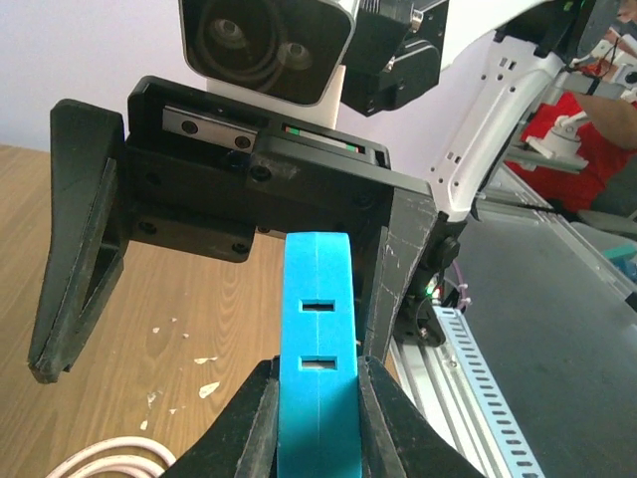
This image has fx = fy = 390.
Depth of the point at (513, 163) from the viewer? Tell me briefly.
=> Roughly 1335 mm from the viewpoint.
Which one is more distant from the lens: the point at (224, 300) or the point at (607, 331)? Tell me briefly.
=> The more distant is the point at (607, 331).
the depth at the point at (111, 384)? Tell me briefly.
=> 357 mm from the camera.
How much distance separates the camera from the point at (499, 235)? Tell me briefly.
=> Somewhere near 801 mm.
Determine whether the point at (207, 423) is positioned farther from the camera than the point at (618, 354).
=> No
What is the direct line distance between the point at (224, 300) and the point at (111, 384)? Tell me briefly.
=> About 153 mm apart.
